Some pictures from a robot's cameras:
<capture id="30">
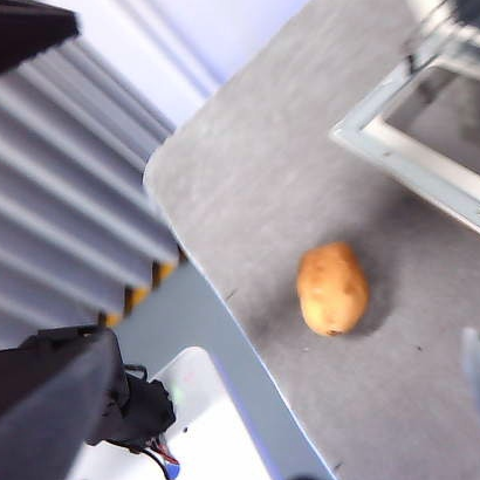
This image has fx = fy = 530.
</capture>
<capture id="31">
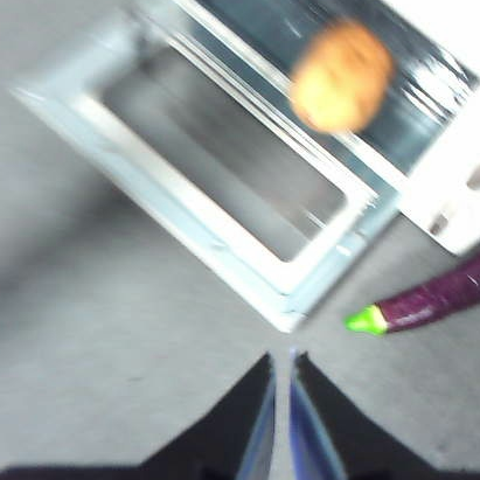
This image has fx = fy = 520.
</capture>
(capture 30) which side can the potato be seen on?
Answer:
right
